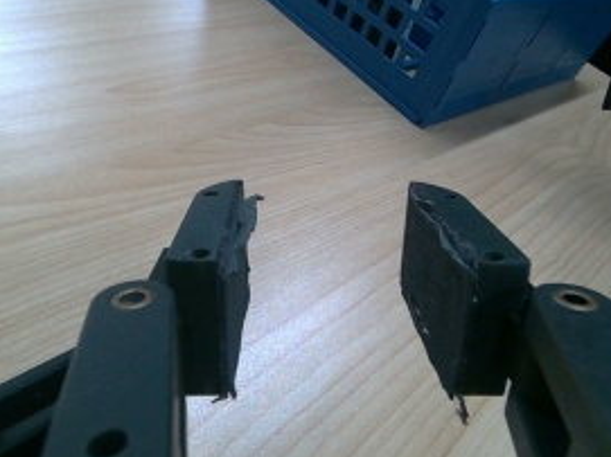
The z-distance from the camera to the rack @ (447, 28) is 0.289 meters.
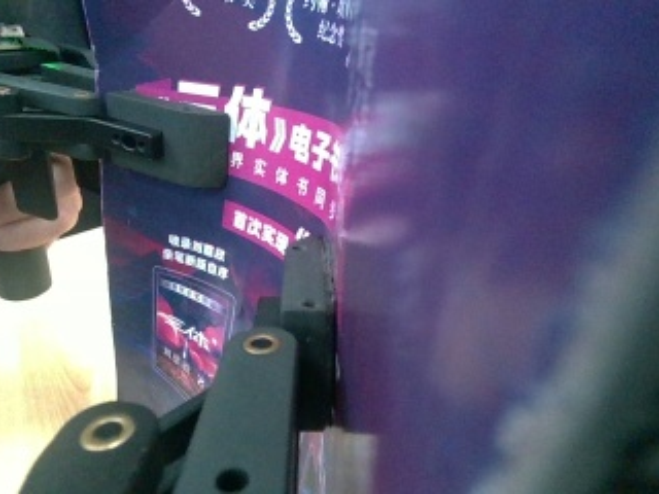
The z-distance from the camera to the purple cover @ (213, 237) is 0.148 meters.
